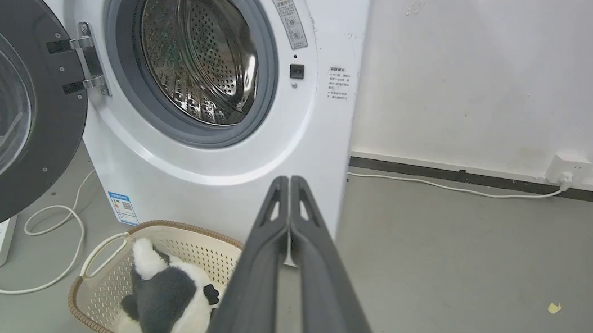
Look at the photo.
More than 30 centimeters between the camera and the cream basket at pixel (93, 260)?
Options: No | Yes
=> Yes
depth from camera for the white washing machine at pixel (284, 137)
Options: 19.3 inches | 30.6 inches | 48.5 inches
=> 19.3 inches
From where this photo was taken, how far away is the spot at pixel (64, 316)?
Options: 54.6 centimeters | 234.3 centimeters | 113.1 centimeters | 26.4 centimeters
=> 54.6 centimeters
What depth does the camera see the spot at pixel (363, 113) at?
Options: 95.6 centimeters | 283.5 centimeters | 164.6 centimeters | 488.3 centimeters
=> 95.6 centimeters
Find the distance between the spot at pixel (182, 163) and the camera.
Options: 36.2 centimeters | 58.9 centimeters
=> 58.9 centimeters
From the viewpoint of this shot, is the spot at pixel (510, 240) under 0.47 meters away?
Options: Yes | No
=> No
